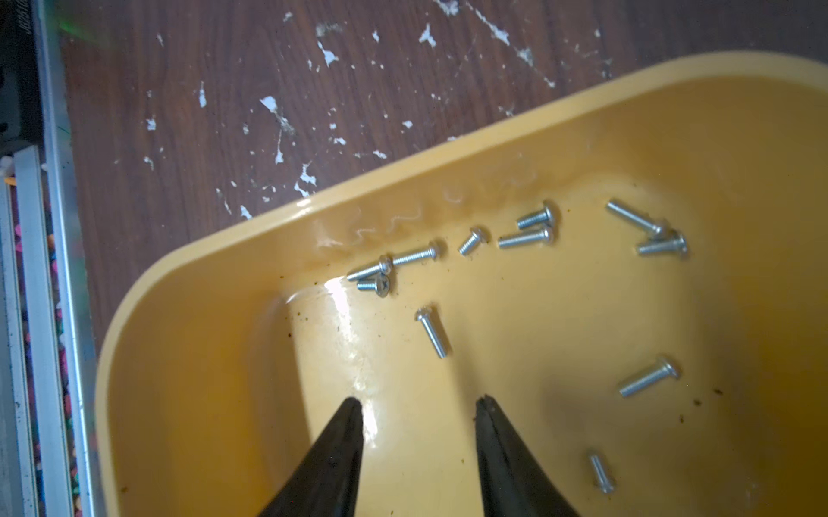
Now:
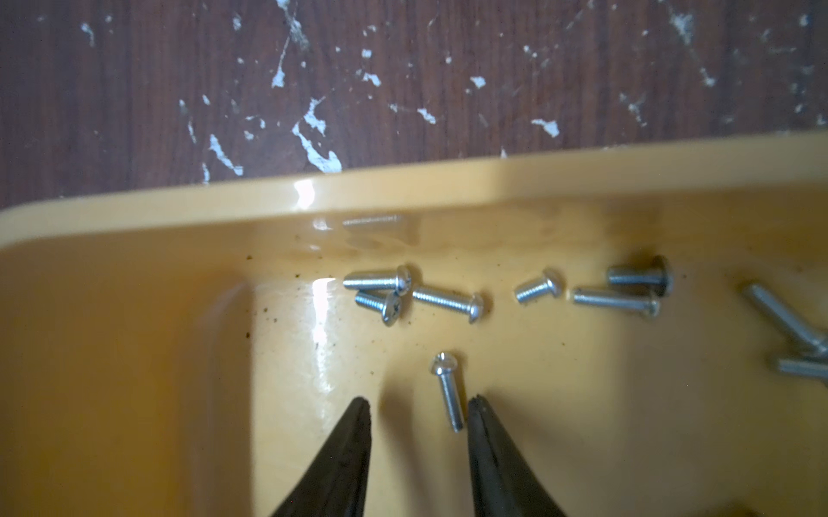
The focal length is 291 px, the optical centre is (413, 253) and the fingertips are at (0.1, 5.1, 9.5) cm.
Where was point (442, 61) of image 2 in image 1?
[382, 117]
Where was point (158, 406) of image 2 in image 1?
[238, 396]
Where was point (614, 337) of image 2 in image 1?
[533, 264]
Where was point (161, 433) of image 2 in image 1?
[242, 416]
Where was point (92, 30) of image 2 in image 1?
[151, 159]
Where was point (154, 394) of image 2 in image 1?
[234, 387]
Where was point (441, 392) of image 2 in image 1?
[426, 334]
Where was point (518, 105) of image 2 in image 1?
[436, 132]
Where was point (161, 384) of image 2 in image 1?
[238, 380]
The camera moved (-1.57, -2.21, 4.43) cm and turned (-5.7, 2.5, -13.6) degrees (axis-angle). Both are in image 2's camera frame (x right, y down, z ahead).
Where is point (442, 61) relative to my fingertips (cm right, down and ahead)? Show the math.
In image 1: (382, 117)
Lens distortion: small, but non-square pixels can throw off triangulation
Depth: about 10.4 cm
Right of the camera: about 1.0 cm
Down from the camera: about -6.4 cm
Offset = (right, down, depth) - fingertips = (1.0, -6.4, 10.4) - (0.1, 5.1, 9.5) = (0.9, -11.5, 0.9) cm
Between the fingers? no
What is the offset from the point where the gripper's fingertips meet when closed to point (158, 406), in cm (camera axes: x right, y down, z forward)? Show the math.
In image 1: (238, 396)
Lens distortion: small
Without the rotation = (238, 396) rotated by (5.7, -2.5, 13.6) degrees = (202, 320)
Disparity in y = 320 - 406 = -86 px
Pixels from centre = 320 - 253 = 67 px
Depth = (focal length * move down - pixels from centre * move ahead) / disparity = (291 * (-2.21) - 67 * 4.43) / (-86) = (-643.11 - 296.81) / (-86) = -939.92 / (-86) = 10.9 cm
Right of the camera: about -9.6 cm
Down from the camera: about 5.4 cm
Offset = (right, down, depth) - fingertips = (-9.6, 5.4, 10.9) - (0.1, 5.1, 9.5) = (-9.7, 0.3, 1.4) cm
Between the fingers? no
